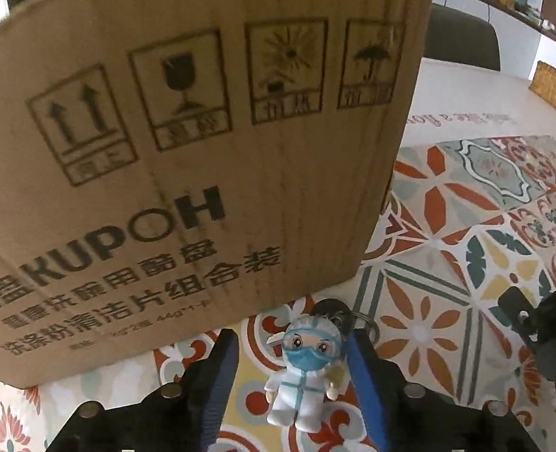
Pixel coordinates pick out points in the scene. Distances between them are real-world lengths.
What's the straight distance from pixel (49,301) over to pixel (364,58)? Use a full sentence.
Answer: A straight line from pixel (49,301) to pixel (364,58) would be 4.6 inches long.
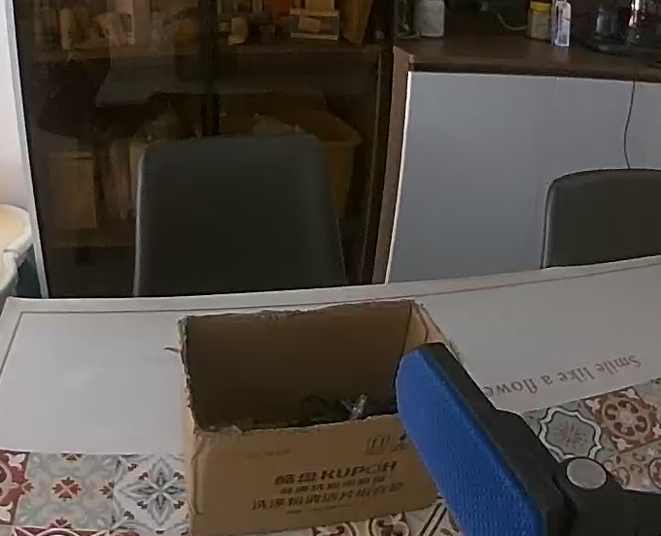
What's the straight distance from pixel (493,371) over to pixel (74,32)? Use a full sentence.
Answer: A straight line from pixel (493,371) to pixel (74,32) would be 41.9 inches long.
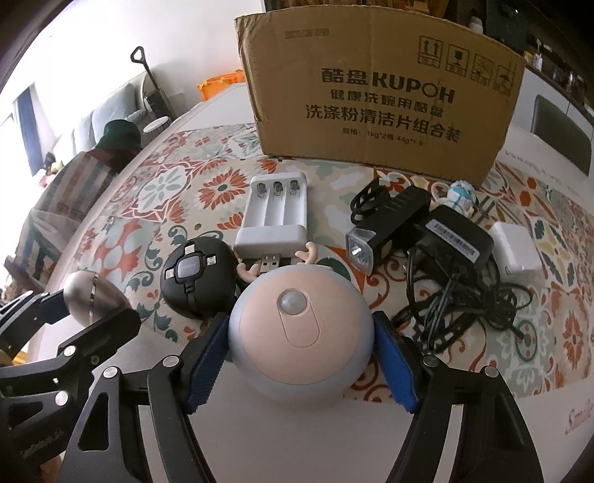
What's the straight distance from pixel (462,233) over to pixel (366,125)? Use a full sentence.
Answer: A straight line from pixel (462,233) to pixel (366,125) would be 4.3 inches long.
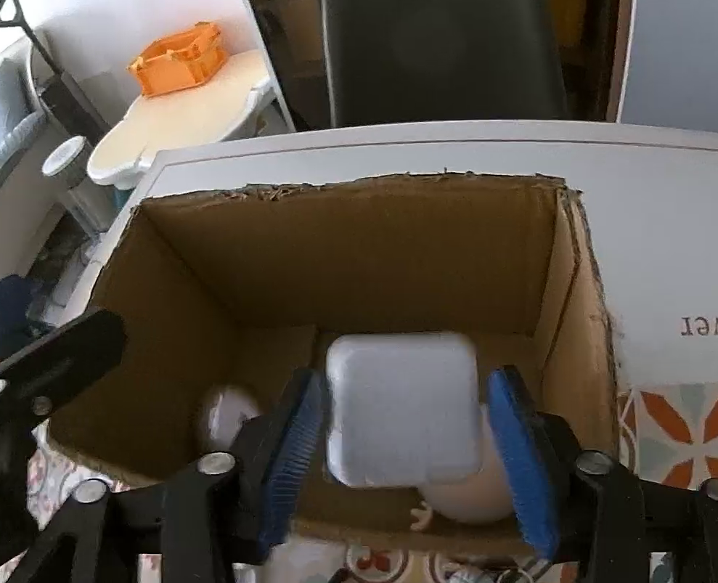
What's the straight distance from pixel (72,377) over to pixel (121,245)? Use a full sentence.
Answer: A straight line from pixel (72,377) to pixel (121,245) would be 5.6 inches long.
